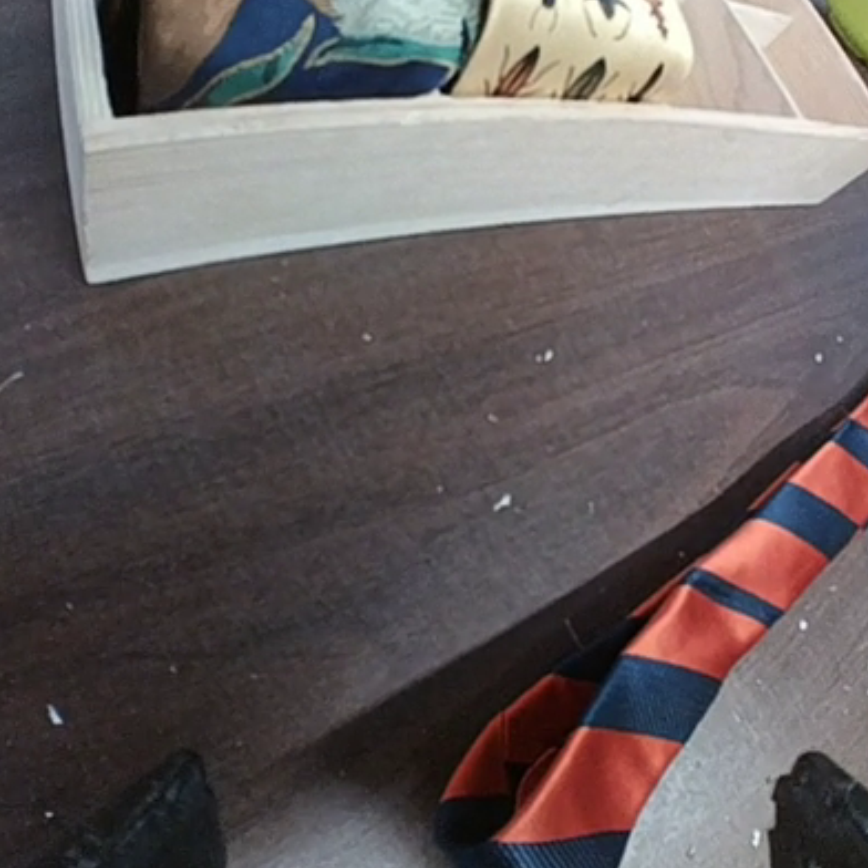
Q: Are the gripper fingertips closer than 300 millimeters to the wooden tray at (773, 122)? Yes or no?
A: Yes.
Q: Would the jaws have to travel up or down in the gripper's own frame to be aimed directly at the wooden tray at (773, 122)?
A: Up.
